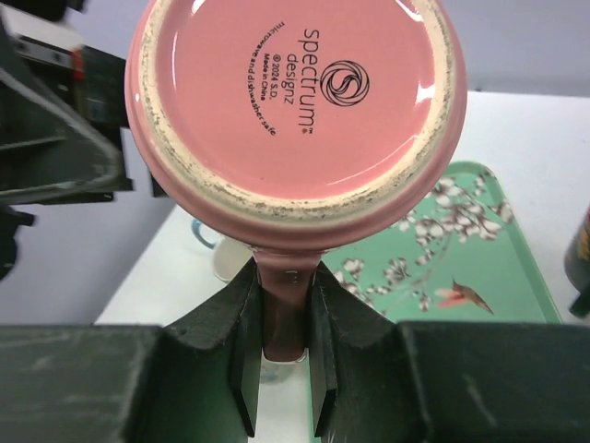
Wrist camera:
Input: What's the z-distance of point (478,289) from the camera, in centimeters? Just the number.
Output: 46.7
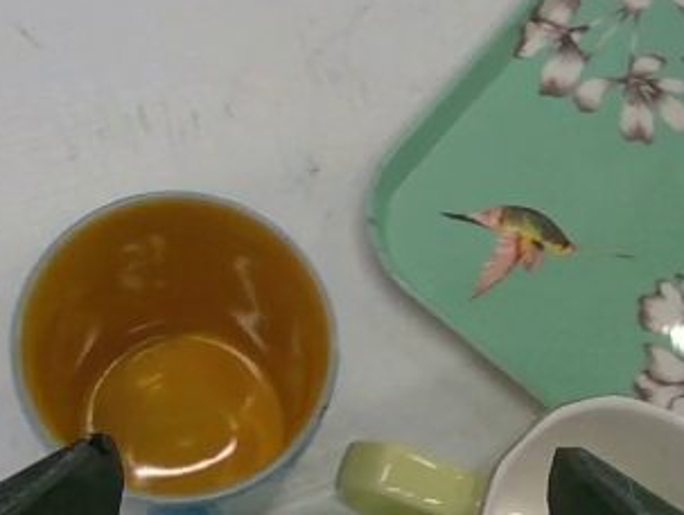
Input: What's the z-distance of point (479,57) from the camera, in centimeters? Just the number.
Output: 39.9
